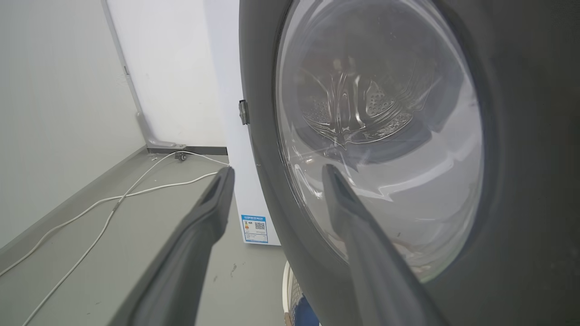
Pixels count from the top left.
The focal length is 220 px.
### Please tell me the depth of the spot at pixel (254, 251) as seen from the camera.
~26.7 inches

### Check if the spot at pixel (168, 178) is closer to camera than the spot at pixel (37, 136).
No

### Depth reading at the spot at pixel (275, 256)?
~25.9 inches

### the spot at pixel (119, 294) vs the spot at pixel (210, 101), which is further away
The spot at pixel (210, 101)

